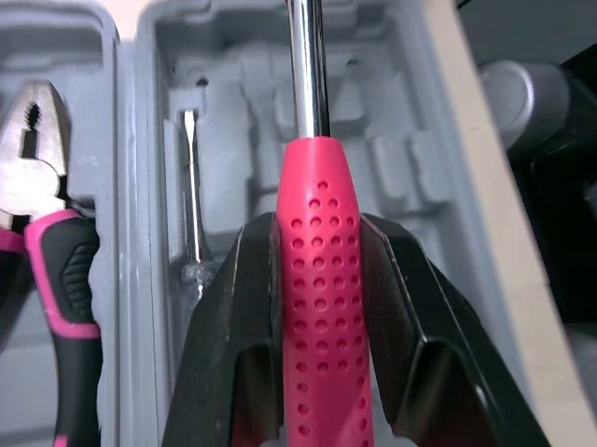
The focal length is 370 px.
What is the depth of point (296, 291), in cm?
8.3
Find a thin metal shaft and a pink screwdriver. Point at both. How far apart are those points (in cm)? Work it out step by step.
Thin metal shaft: pixel (308, 47), depth: about 9.8 cm
Pink screwdriver: pixel (326, 345), depth: about 8.2 cm
Offset across the image: about 7.5 cm
Depth offset = 9.8 - 8.2 = 1.6 cm
Distance = sqrt(offset across the image^2 + depth offset^2) = sqrt(7.5^2 + 1.6^2) = 7.7 cm
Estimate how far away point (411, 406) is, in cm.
6.3
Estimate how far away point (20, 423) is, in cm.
12.0
